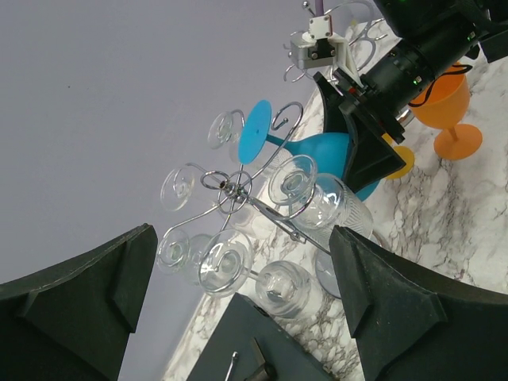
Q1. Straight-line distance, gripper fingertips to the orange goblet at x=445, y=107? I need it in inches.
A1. 16.7 inches

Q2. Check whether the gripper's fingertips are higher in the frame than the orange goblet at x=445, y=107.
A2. no

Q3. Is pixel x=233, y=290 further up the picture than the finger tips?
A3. no

